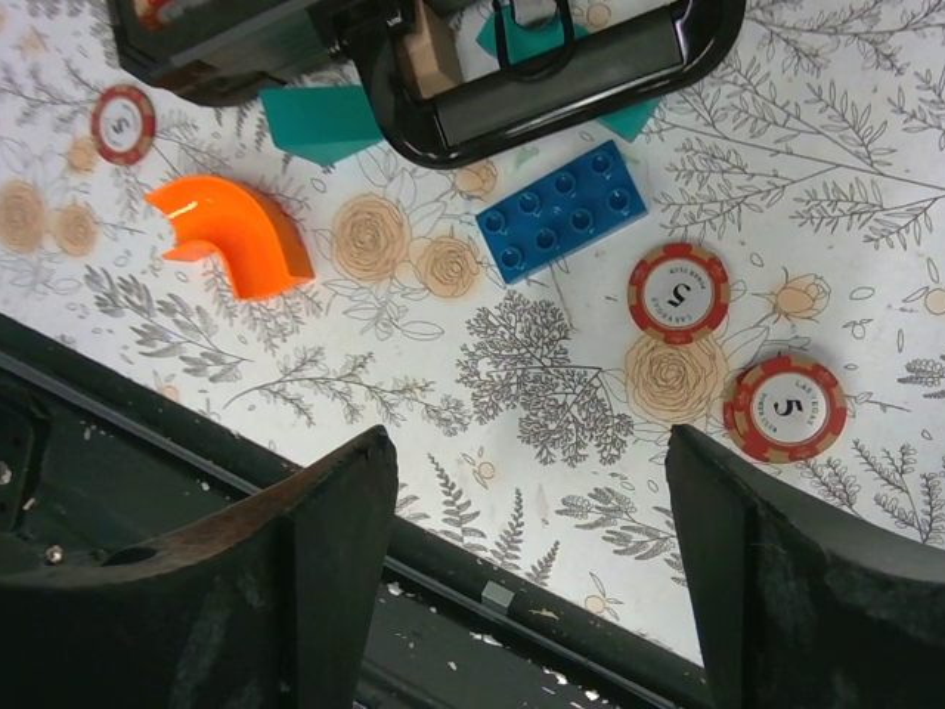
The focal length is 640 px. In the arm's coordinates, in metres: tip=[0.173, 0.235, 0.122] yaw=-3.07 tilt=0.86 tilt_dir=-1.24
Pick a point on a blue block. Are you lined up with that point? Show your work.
Blue block: at (561, 211)
Where the gripper would land if lowered vertically: (617, 391)
Offset right in the picture ≈ -0.020 m
Offset up in the picture ≈ 0.072 m
Picture right, in the arm's axes = (cos(yaw), sin(yaw)) = (cos(-3.07), sin(-3.07)) = (-0.997, -0.072)
Picture up, in the arm's axes = (-sin(yaw), cos(yaw)) = (0.072, -0.997)
Move = offset right * picture right + offset up * picture up = -0.020 * (-0.997, -0.072) + 0.072 * (0.072, -0.997) = (0.025, -0.070) m
Target = tip + move = (0.173, 0.235) + (0.025, -0.070) = (0.198, 0.165) m
Length of the move = sqrt(0.025^2 + (-0.070)^2) = 0.074 m
Lined up (within 0.02 m)? 0.074 >= 0.02, so no
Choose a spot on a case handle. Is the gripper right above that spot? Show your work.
Case handle: at (554, 76)
Where the gripper would land if lowered vertically: (617, 391)
Offset right in the picture ≈ -0.015 m
Offset up in the picture ≈ 0.113 m
Picture right, in the arm's axes = (cos(yaw), sin(yaw)) = (cos(-3.07), sin(-3.07)) = (-0.997, -0.072)
Picture up, in the arm's axes = (-sin(yaw), cos(yaw)) = (0.072, -0.997)
Move = offset right * picture right + offset up * picture up = -0.015 * (-0.997, -0.072) + 0.113 * (0.072, -0.997) = (0.023, -0.112) m
Target = tip + move = (0.173, 0.235) + (0.023, -0.112) = (0.196, 0.123) m
Length of the move = sqrt(0.023^2 + (-0.112)^2) = 0.114 m
Lined up (within 0.02 m)? 0.114 >= 0.02, so no
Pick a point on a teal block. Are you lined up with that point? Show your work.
Teal block: at (319, 121)
Where the gripper would land if lowered vertically: (617, 391)
Offset right in the picture ≈ -0.120 m
Offset up in the picture ≈ 0.113 m
Picture right, in the arm's axes = (cos(yaw), sin(yaw)) = (cos(-3.07), sin(-3.07)) = (-0.997, -0.072)
Picture up, in the arm's axes = (-sin(yaw), cos(yaw)) = (0.072, -0.997)
Move = offset right * picture right + offset up * picture up = -0.120 * (-0.997, -0.072) + 0.113 * (0.072, -0.997) = (0.128, -0.104) m
Target = tip + move = (0.173, 0.235) + (0.128, -0.104) = (0.301, 0.131) m
Length of the move = sqrt(0.128^2 + (-0.104)^2) = 0.165 m
Lined up (within 0.02 m)? 0.165 >= 0.02, so no
